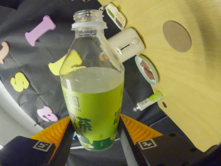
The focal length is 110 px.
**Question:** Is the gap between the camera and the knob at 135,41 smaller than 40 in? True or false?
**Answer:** True

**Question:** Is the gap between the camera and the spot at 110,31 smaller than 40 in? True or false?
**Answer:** True

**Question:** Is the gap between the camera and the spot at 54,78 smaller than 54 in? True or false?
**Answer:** True

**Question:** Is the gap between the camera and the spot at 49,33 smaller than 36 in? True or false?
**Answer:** True

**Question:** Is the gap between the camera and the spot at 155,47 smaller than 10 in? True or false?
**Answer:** False

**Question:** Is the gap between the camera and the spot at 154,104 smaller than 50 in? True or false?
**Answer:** True

